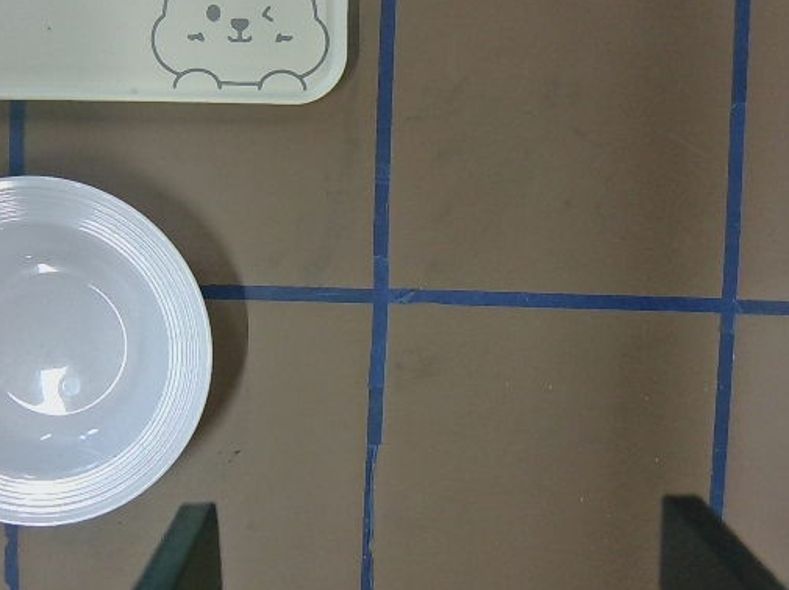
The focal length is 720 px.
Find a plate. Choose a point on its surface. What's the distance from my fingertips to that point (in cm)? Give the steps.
Where the fingertips would meet: pixel (436, 520), depth ≈ 16.0 cm
Plate: pixel (39, 350), depth ≈ 48.3 cm
Ahead = object depth − fingertip depth = 48.3 − 16.0 = 32.3 cm
Right of the fingertips ≈ -24.4 cm
Down from the fingertips ≈ 0.8 cm
Total distance = √(ahead² + right² + down²) = √(32.3² + (-24.4)² + 0.8²) = 40.5 cm
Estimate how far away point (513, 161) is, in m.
0.49
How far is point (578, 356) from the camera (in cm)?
49.7
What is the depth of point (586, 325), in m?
0.50
